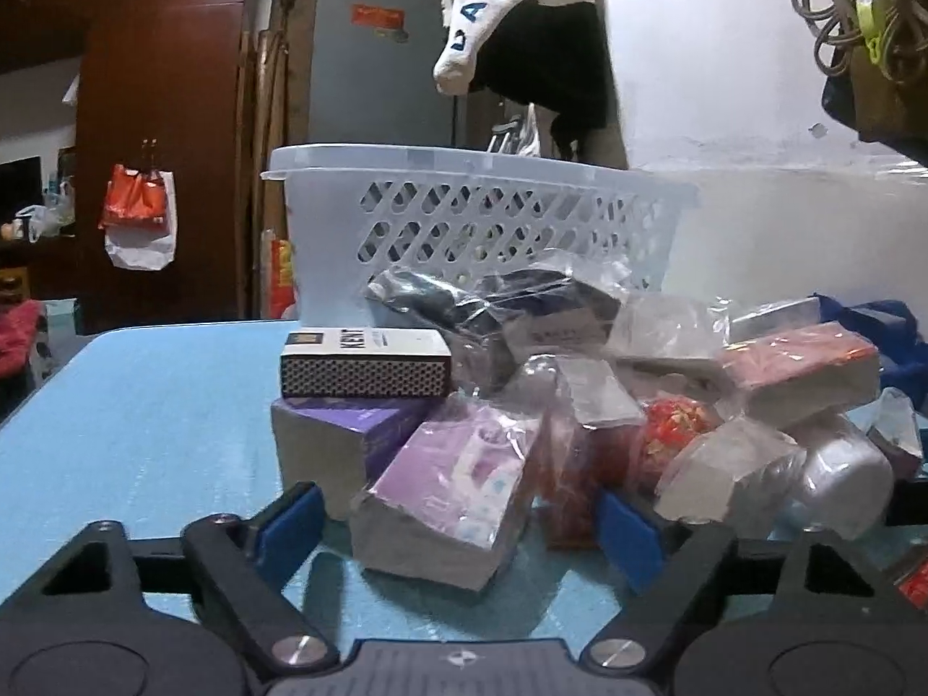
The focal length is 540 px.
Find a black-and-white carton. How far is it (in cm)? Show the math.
Pixel: (364, 366)
Edge pixels: (279, 363), (451, 363)
Apparent span = 451 - 279 = 172 px
Physical span ≈ 5.8 cm
Depth = focal length × physical span / apparent span = 540 × 5.8 / 172 = 18.2 cm
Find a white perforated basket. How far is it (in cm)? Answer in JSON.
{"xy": [487, 211], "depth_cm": 29.4}
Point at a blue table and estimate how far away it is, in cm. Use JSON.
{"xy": [133, 435], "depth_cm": 22.1}
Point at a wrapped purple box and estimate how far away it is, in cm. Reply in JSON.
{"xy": [451, 492], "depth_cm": 14.6}
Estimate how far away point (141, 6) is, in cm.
170.1
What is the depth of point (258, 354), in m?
0.344
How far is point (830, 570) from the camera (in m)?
0.075
